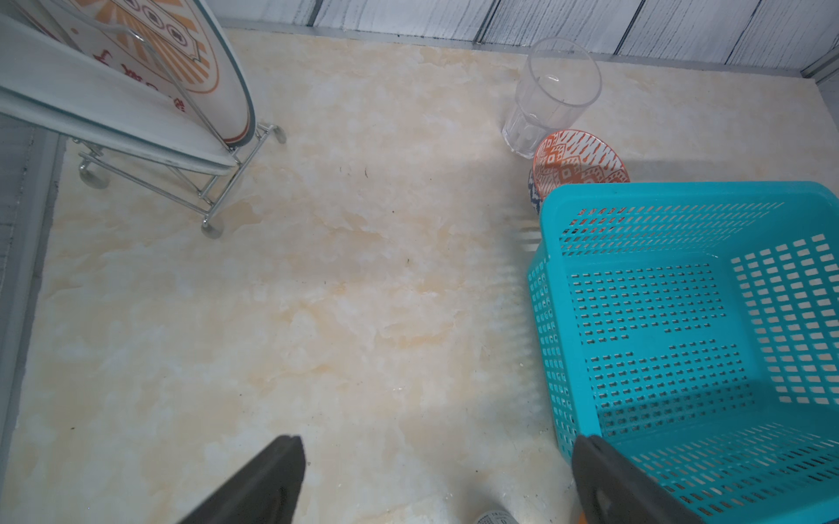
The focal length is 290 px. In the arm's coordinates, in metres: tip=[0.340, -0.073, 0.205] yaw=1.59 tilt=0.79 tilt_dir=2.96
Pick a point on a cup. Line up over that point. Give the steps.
Cup: at (543, 93)
Where the gripper would land: (389, 395)
Offset right in the image ≈ 0.136 m
Offset up in the image ≈ 0.263 m
Image right, in the arm's axes = (cos(yaw), sin(yaw)) = (cos(1.59), sin(1.59)) = (-0.019, 1.000)
Image up, in the arm's axes = (-sin(yaw), cos(yaw)) = (-1.000, -0.019)
Move = offset right · image right + offset up · image up = 0.136 · (-0.019, 1.000) + 0.263 · (-1.000, -0.019) = (-0.266, 0.131) m
Target = tip + move = (0.340, -0.073) + (-0.266, 0.131) = (0.074, 0.058) m
Length of the move = √((-0.266)² + 0.131²) = 0.297 m
Already lined up (within 0.02 m)? 0.297 ≥ 0.02, so no
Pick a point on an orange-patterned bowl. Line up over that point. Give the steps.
Orange-patterned bowl: at (572, 159)
Where the gripper would land: (389, 395)
Offset right in the image ≈ 0.198 m
Offset up in the image ≈ 0.235 m
Image right, in the arm's axes = (cos(yaw), sin(yaw)) = (cos(1.59), sin(1.59)) = (-0.019, 1.000)
Image up, in the arm's axes = (-sin(yaw), cos(yaw)) = (-1.000, -0.019)
Move = offset right · image right + offset up · image up = 0.198 · (-0.019, 1.000) + 0.235 · (-1.000, -0.019) = (-0.239, 0.194) m
Target = tip + move = (0.340, -0.073) + (-0.239, 0.194) = (0.101, 0.121) m
Length of the move = √((-0.239)² + 0.194²) = 0.308 m
Already lined up (within 0.02 m)? 0.308 ≥ 0.02, so no
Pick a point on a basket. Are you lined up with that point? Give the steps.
Basket: at (683, 280)
Where the gripper would land: (389, 395)
Offset right in the image ≈ 0.359 m
Offset up in the image ≈ 0.118 m
Image right, in the arm's axes = (cos(yaw), sin(yaw)) = (cos(1.59), sin(1.59)) = (-0.019, 1.000)
Image up, in the arm's axes = (-sin(yaw), cos(yaw)) = (-1.000, -0.019)
Move = offset right · image right + offset up · image up = 0.359 · (-0.019, 1.000) + 0.118 · (-1.000, -0.019) = (-0.125, 0.357) m
Target = tip + move = (0.340, -0.073) + (-0.125, 0.357) = (0.215, 0.284) m
Length of the move = √((-0.125)² + 0.357²) = 0.378 m
Lined up (within 0.02 m)? 0.378 ≥ 0.02, so no
